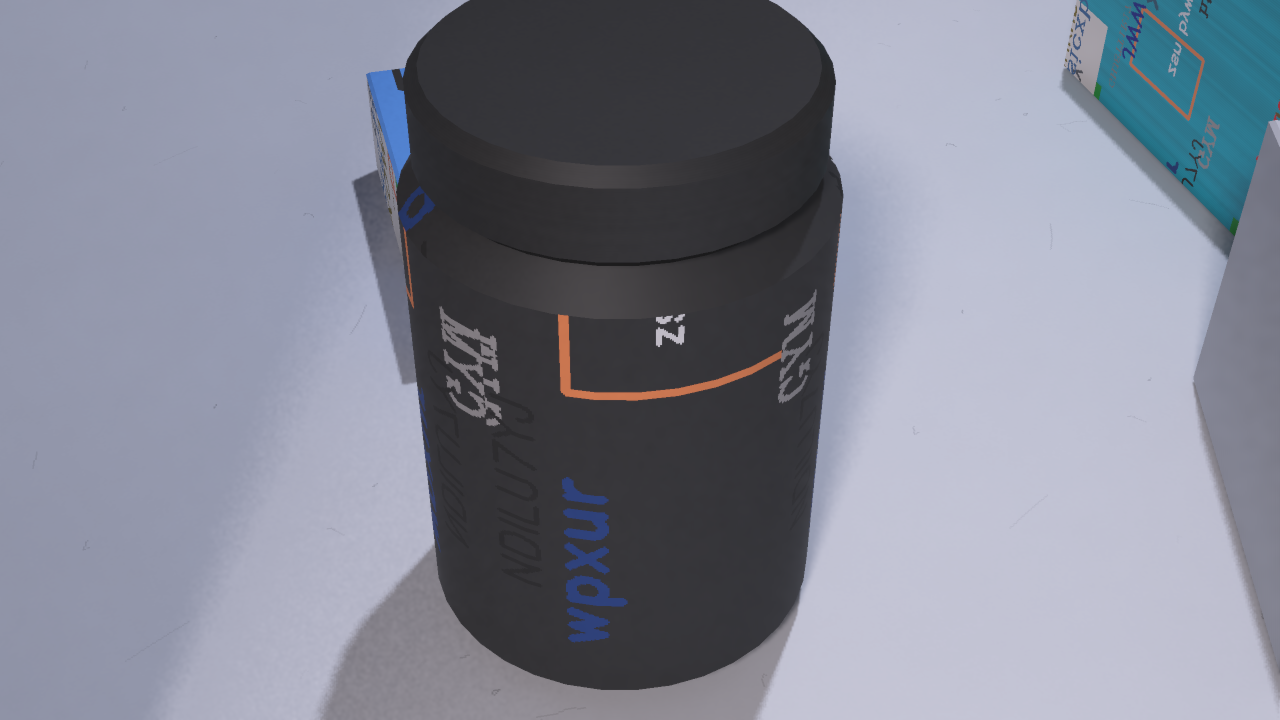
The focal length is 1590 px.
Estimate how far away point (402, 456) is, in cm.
29.8
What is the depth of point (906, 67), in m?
0.414
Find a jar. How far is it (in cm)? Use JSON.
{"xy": [620, 324], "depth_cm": 20.2}
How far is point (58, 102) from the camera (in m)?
0.398
